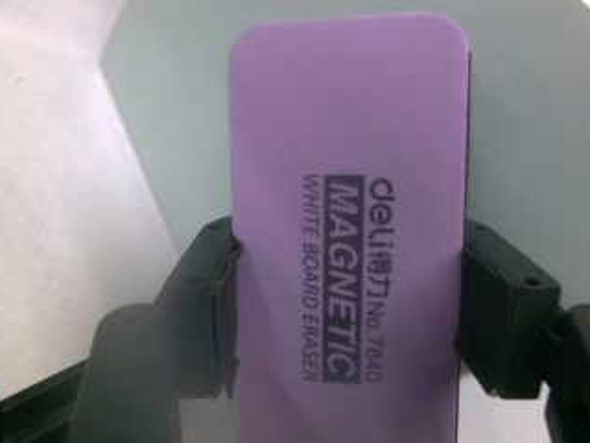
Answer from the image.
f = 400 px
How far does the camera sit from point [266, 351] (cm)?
Roughly 9.0 cm.

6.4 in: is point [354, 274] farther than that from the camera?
No

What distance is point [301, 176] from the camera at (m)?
Point [301, 176] sits about 0.085 m away.

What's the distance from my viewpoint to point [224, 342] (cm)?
Roughly 7.5 cm from the viewpoint.

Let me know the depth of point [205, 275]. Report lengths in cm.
Close to 7.4 cm.

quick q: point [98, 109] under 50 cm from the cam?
Yes

